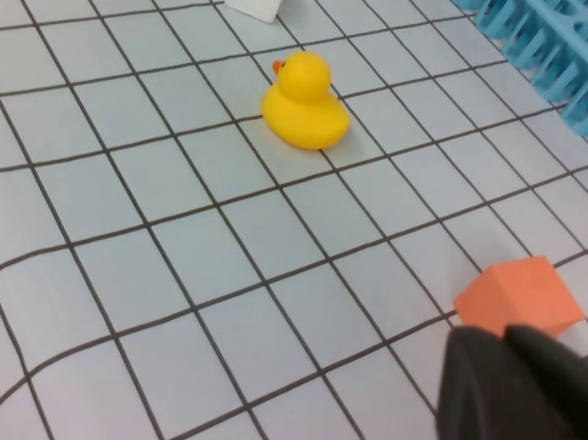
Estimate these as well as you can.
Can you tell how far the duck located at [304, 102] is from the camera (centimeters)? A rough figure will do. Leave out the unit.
40

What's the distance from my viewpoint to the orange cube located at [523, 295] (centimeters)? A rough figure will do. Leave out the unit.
34

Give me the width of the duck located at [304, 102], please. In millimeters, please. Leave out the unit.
40

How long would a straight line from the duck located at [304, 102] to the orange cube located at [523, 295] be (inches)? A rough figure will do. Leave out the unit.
6

